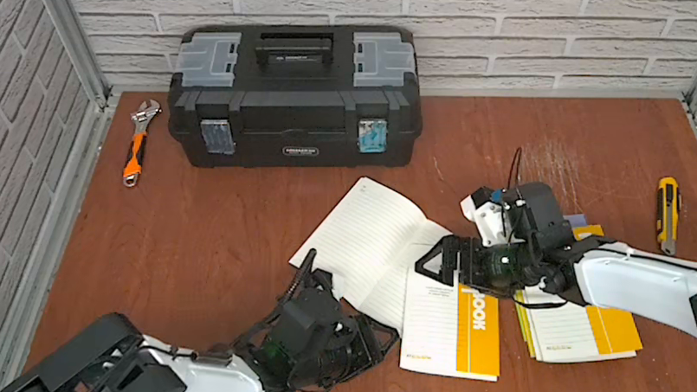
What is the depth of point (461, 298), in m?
0.94
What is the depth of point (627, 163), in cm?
113.1
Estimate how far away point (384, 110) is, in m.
0.99
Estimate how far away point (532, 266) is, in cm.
74.1
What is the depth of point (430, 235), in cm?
101.2
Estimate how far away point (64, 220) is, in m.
1.08
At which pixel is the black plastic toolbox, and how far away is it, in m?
(241, 95), 0.980 m
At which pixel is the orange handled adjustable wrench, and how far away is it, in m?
(134, 159), 1.108 m
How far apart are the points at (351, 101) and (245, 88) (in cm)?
16.8
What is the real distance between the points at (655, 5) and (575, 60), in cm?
17.0
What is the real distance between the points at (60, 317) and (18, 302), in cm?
10.9
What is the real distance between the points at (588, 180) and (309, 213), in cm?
49.0
